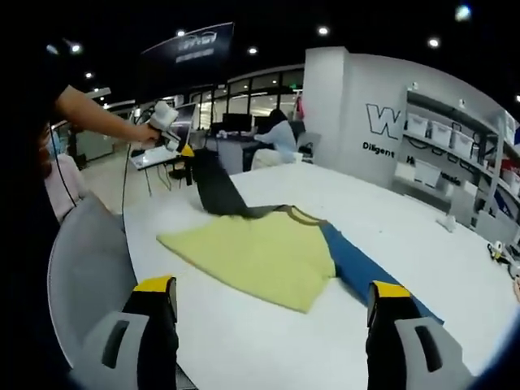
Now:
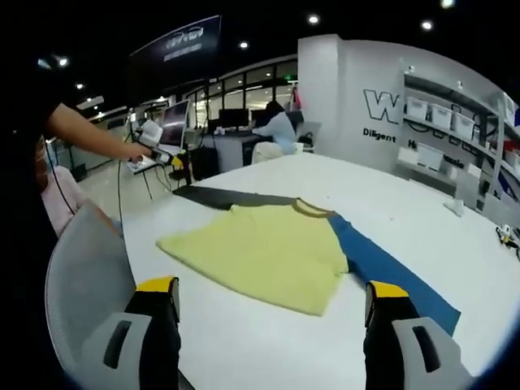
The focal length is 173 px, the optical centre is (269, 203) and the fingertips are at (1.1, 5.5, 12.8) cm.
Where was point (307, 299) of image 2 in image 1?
[296, 297]
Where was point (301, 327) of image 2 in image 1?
[290, 323]
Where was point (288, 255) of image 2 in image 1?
[281, 257]
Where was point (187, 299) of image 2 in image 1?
[185, 293]
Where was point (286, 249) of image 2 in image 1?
[279, 252]
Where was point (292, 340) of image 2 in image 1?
[280, 333]
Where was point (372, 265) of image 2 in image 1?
[358, 271]
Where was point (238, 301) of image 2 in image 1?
[233, 296]
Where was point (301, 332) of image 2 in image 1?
[289, 327]
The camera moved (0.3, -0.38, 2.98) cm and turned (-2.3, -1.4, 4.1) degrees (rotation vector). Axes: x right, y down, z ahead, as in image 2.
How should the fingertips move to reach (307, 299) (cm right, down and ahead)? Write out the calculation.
In image 1: (296, 297)
Lens distortion: significant, but it mostly cancels in the depth
Without the rotation = (296, 297) rotated by (2.3, 1.4, -4.1) degrees = (306, 286)
Shift in y = 286 − 299 = -13 px
Pixels from centre = 286 − 203 = 83 px
Depth = (focal length × move down − pixels from centre × move ahead) / shift = (173 × (-0.38) − 83 × 2.98) / (-13) = (-65.74 − 247.34) / (-13) = -313.08 / (-13) = 24.1 cm
Right of the camera ≈ 6.0 cm
Down from the camera ≈ 15.4 cm
From the fingertips = (right, down, depth) − fingertips = (6.0, 15.4, 24.1) − (1.1, 5.5, 12.8) = (4.9, 9.9, 11.3) cm
Between the fingers? no
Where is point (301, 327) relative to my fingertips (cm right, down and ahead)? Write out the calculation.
In image 1: (290, 323)
Lens distortion: too large to triangulate
Estimated depth ≈ 19.8 cm
Right of the camera ≈ 4.6 cm
Down from the camera ≈ 18.0 cm
From the fingertips = (right, down, depth) − fingertips = (4.6, 18.0, 19.8) − (1.1, 5.5, 12.8) = (3.5, 12.5, 7.0) cm
Between the fingers? no
